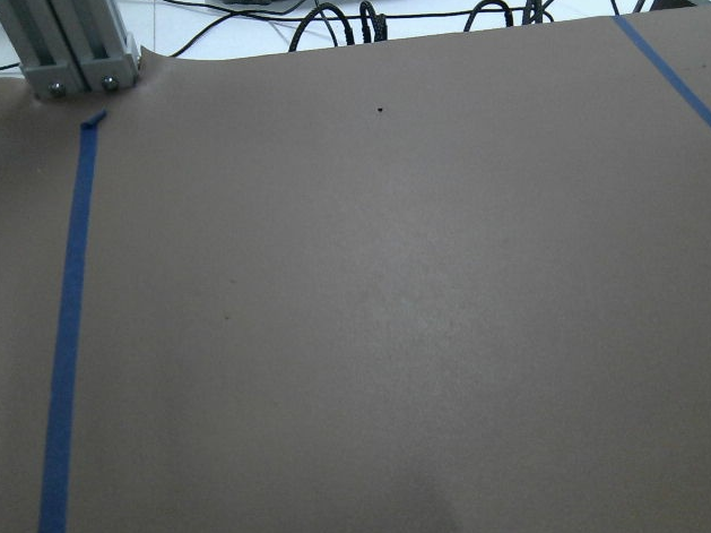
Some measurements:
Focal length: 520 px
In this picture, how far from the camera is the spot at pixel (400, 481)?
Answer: 8.3 inches from the camera.
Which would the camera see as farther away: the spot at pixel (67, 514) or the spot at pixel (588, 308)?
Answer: Probably the spot at pixel (588, 308).
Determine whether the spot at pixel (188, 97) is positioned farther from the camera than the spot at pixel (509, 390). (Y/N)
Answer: Y
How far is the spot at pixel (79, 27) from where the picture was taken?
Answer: Somewhere near 12.3 inches.
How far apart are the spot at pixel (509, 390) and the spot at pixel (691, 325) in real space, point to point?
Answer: Looks like 4.0 inches.
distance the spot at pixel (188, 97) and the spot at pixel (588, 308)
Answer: They're about 11.0 inches apart.
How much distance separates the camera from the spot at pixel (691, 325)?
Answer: It's about 10.0 inches away.
